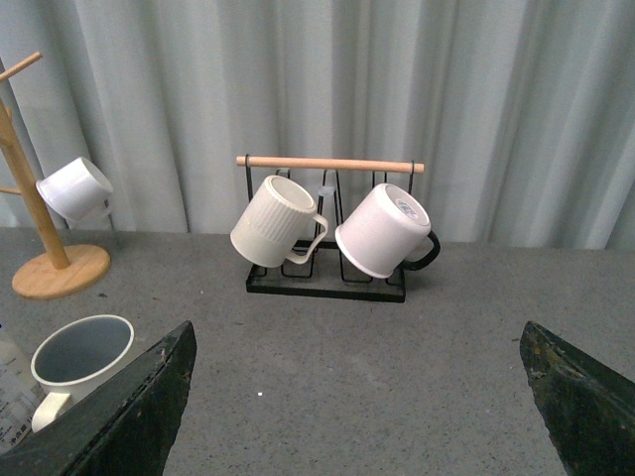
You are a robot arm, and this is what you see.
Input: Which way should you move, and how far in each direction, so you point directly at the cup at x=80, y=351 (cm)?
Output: left by 23.7 centimeters, down by 20.9 centimeters
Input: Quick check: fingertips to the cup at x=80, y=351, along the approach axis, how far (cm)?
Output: 19.7 centimeters
